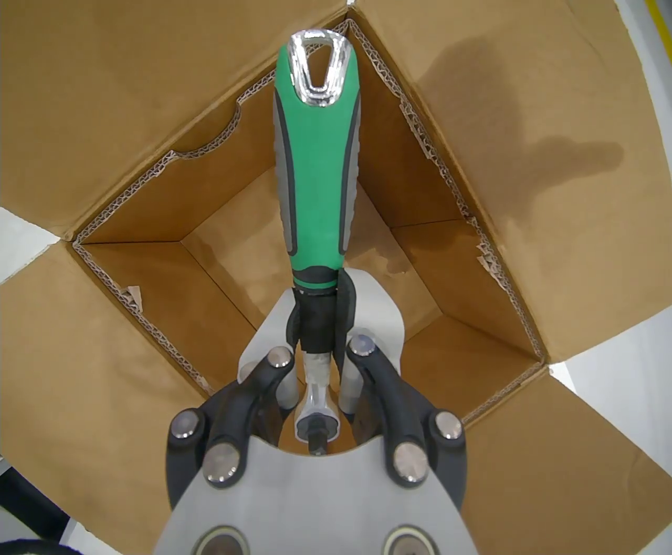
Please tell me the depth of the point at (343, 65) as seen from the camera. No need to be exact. about 7 cm
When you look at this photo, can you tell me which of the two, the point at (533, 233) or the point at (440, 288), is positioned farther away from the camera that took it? the point at (440, 288)
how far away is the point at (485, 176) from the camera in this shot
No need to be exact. about 16 cm
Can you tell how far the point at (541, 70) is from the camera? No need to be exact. about 13 cm
